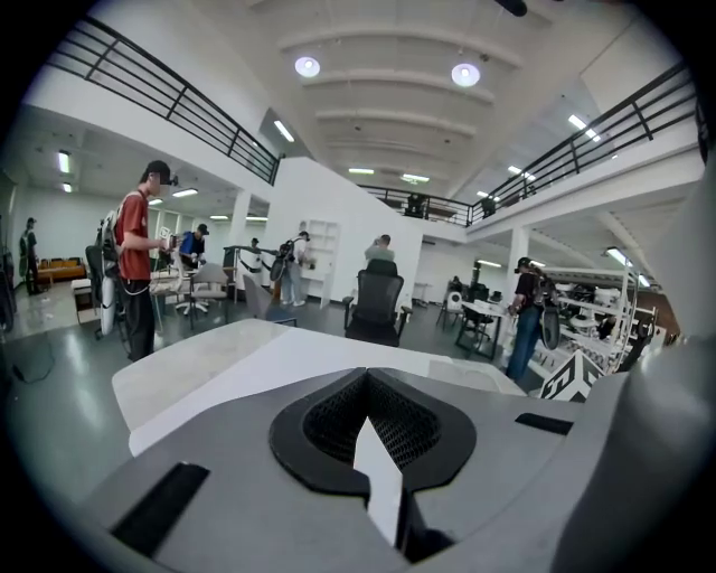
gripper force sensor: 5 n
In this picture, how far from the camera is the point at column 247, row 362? Roughly 0.41 meters.
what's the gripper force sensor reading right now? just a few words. it reads 5 n
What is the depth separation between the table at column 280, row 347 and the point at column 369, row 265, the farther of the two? Roughly 1.26 meters.
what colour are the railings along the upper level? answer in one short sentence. the railings are black.
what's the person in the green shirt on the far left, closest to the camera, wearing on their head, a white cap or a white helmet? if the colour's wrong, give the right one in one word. black
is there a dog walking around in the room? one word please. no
